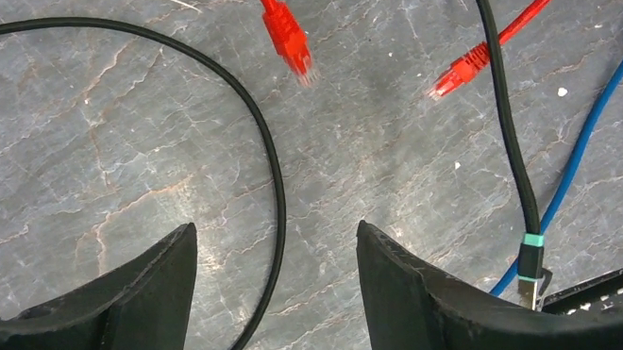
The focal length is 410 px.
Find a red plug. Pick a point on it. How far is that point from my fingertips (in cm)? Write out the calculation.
Where the fingertips would meet: at (277, 232), depth: about 14.9 cm
Red plug: at (286, 33), depth: about 18.3 cm
Ahead = object depth - fingertip depth = 18.3 - 14.9 = 3.4 cm
Right of the fingertips: about 0.3 cm
Down from the fingertips: about -8.5 cm
Distance = sqrt(ahead^2 + right^2 + down^2) = sqrt(3.4^2 + 0.3^2 + (-8.5)^2) = 9.2 cm
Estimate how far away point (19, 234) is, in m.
0.292
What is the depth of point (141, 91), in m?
0.289
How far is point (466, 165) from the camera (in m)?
0.308
